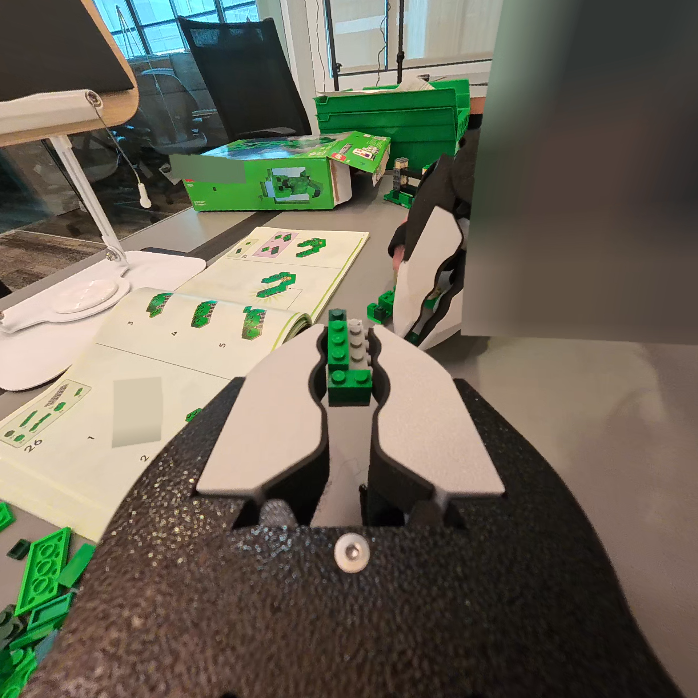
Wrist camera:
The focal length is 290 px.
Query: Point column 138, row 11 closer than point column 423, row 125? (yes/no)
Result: No.
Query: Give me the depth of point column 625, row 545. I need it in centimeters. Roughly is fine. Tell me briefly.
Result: Point column 625, row 545 sits about 14 cm away.
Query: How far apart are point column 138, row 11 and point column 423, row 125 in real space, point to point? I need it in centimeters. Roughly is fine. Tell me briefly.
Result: They're about 576 cm apart.
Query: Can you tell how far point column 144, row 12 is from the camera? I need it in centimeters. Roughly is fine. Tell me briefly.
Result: The depth is 374 cm.
